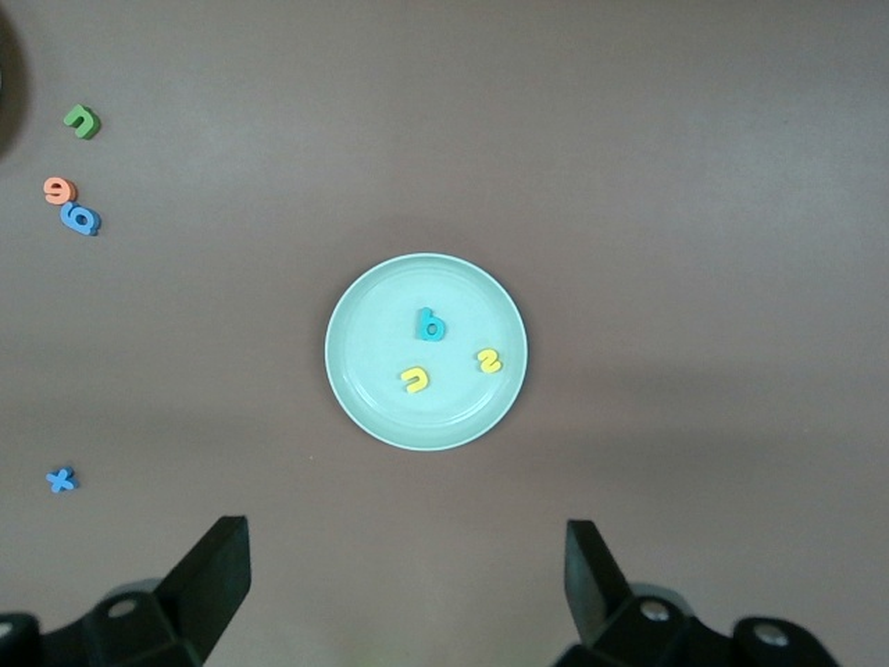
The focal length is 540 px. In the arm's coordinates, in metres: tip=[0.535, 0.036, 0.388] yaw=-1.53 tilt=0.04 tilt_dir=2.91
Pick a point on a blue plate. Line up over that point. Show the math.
Blue plate: at (421, 311)
Going straight down, the gripper lands at: (437, 335)
Offset right in the picture ≈ -0.016 m
Offset up in the picture ≈ 0.024 m
Picture right, in the arm's axes = (cos(yaw), sin(yaw)) = (cos(-1.53), sin(-1.53)) = (0.041, -0.999)
Picture up, in the arm's axes = (-sin(yaw), cos(yaw)) = (0.999, 0.041)
Move = offset right × picture right + offset up × picture up = -0.016 × (0.041, -0.999) + 0.024 × (0.999, 0.041) = (0.023, 0.017) m
Target = tip + move = (0.535, 0.036) + (0.023, 0.017) = (0.558, 0.053) m
Distance to move = √(0.023² + 0.017²) = 0.029 m
Lined up before the move (within 0.02 m)? 0.029 ≥ 0.02, so no
